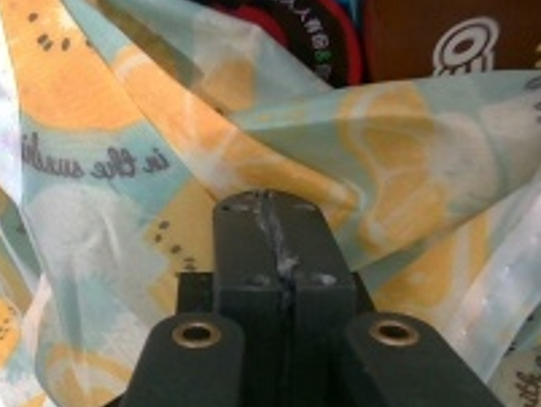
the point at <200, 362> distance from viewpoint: 6.5 centimetres
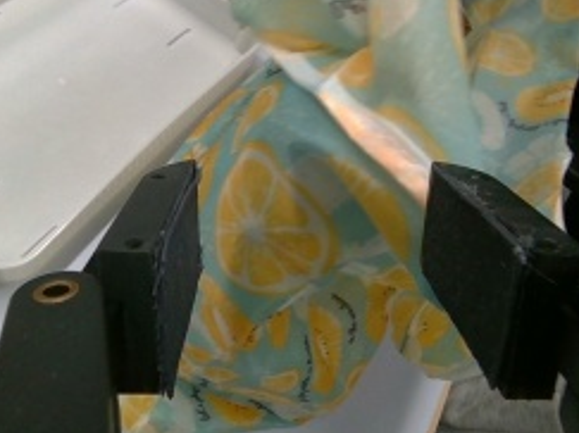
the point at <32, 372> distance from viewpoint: 5.6 centimetres
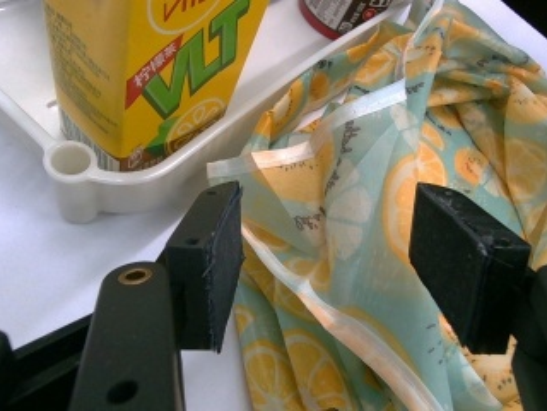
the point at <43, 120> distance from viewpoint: 17.6 centimetres
